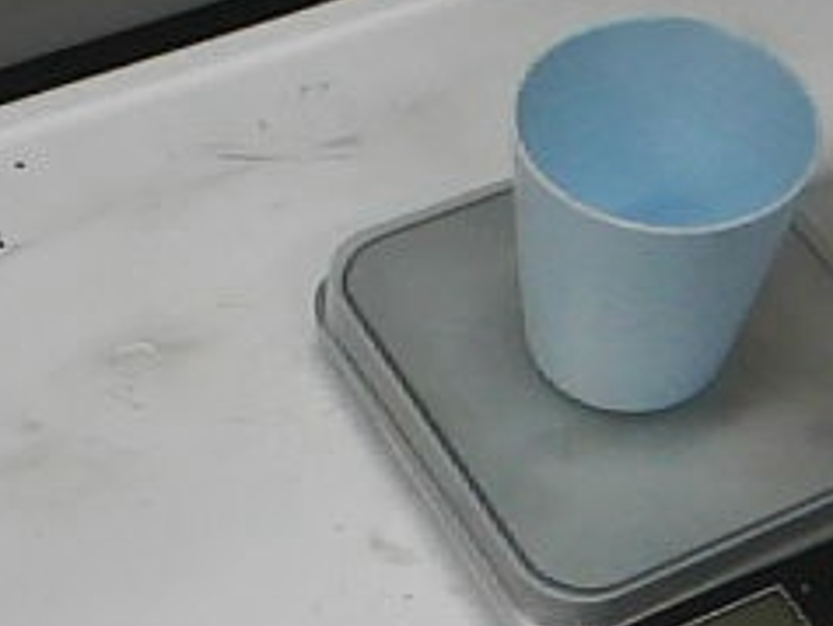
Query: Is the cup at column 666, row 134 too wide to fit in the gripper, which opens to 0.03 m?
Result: yes
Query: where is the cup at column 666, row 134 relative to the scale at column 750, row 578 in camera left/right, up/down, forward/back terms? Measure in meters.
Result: 0.022 to the left, 0.118 up, 0.001 forward
